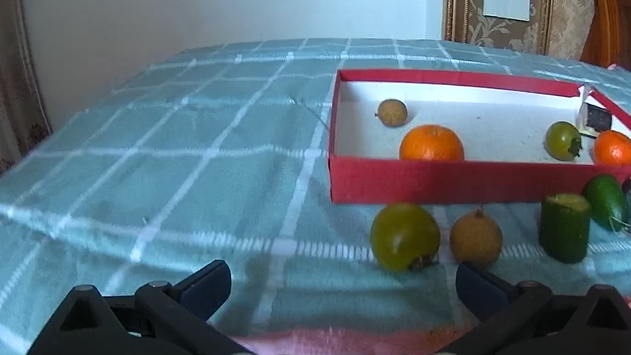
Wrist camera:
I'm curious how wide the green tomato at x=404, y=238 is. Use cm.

~3.3cm

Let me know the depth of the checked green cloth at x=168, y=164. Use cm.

~26.3cm

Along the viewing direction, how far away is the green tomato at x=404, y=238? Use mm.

~153mm

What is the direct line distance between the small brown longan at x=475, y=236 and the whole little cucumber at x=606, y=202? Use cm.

~11.2cm

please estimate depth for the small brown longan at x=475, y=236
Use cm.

~16.0cm

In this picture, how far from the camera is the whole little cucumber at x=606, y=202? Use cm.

~17.9cm

